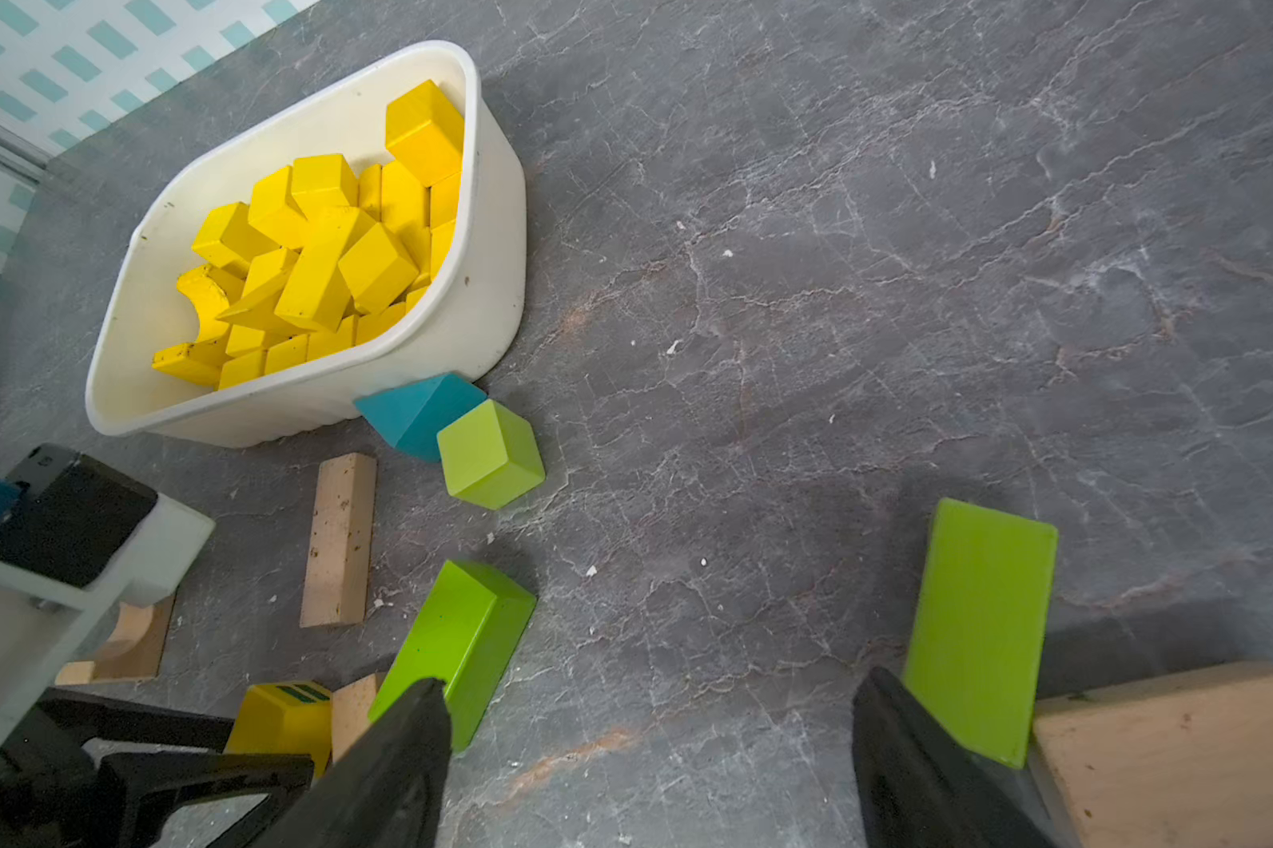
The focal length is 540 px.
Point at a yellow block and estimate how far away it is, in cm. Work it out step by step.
Position in the image: (227, 244)
Edges: (208, 215), (250, 260)
Size in pixels = sqrt((250 - 208)**2 + (260 - 215)**2) = 62 px
Physical size ~ 3.8 cm
Depth = focal length * physical size / size in pixels = 540 * 3.8 / 62 = 33.1 cm
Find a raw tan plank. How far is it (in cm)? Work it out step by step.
Position in the image: (344, 487)
Edges: (311, 538), (370, 542)
Size in pixels = sqrt((370 - 311)**2 + (542 - 538)**2) = 59 px
Physical size ~ 2.8 cm
Depth = focal length * physical size / size in pixels = 540 * 2.8 / 59 = 25.6 cm
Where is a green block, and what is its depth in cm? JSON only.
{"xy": [978, 627], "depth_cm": 14.4}
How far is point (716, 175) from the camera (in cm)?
26.0
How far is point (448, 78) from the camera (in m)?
0.268
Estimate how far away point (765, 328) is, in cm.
22.5
